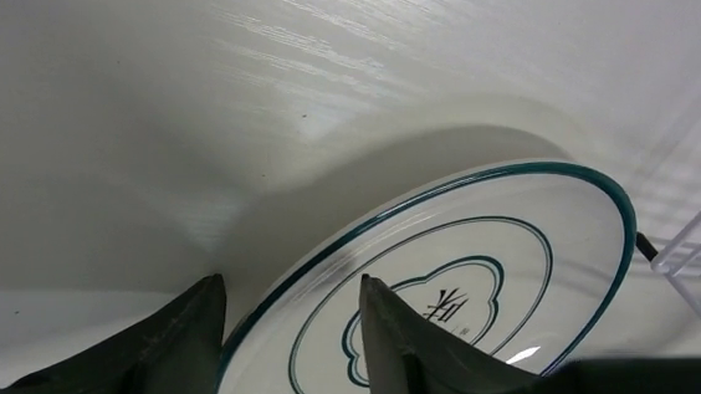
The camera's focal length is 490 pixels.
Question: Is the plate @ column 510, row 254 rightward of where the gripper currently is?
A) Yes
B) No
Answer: A)

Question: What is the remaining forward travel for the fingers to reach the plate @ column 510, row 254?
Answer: 1.1 inches

